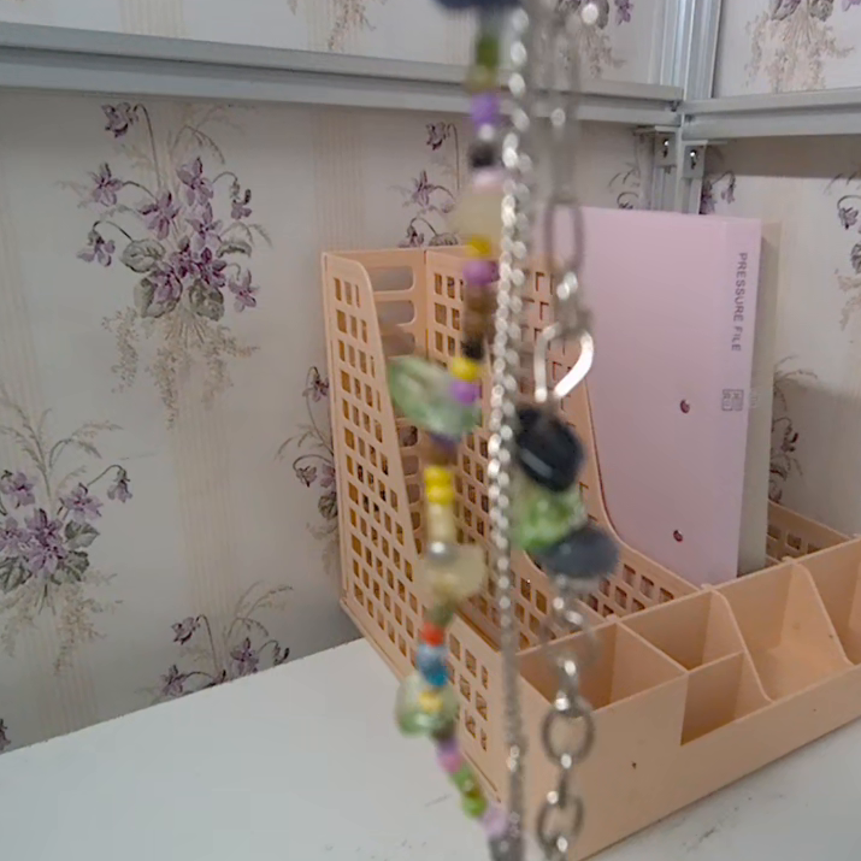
Based on the photo, the length of the pink notebook seen at [670, 267] is estimated at 22 cm.
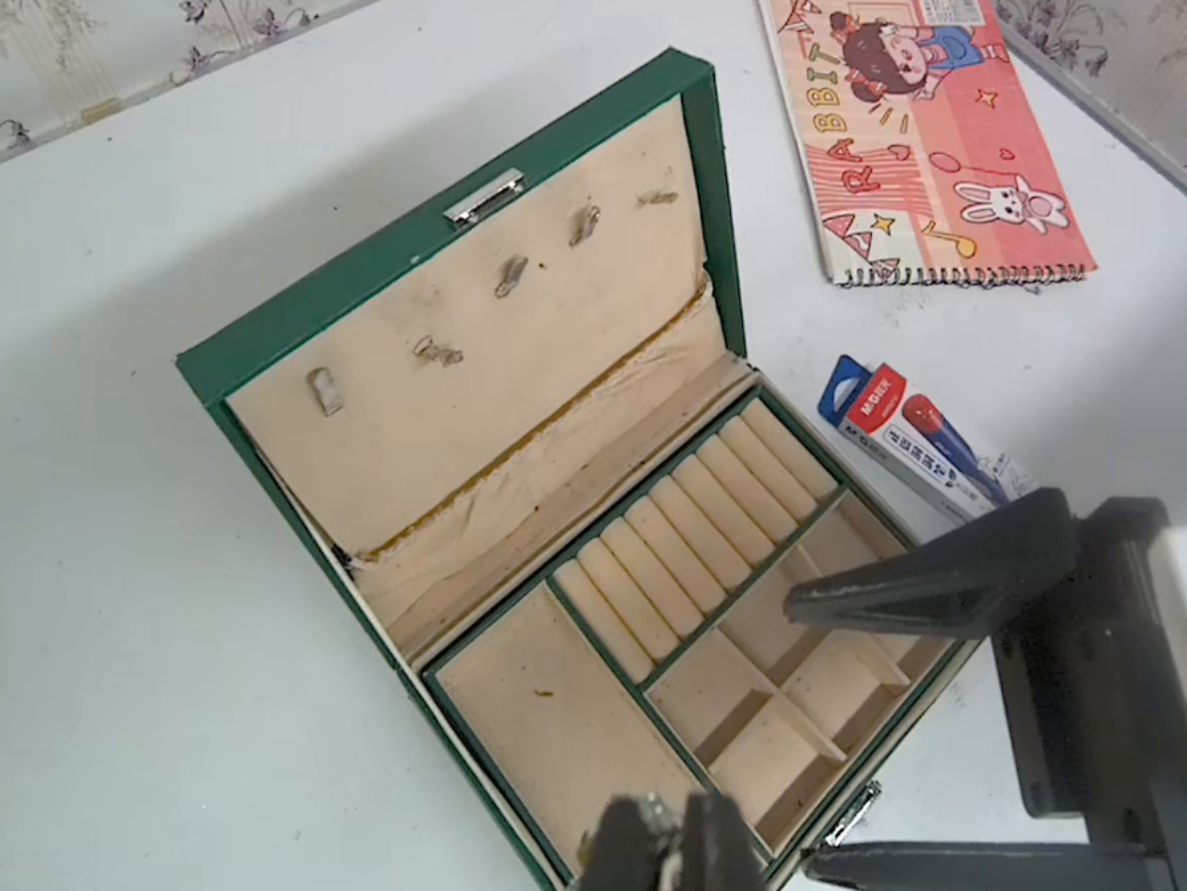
Based on the photo, the length of the lid seen at [419, 355] is estimated at 22 cm.
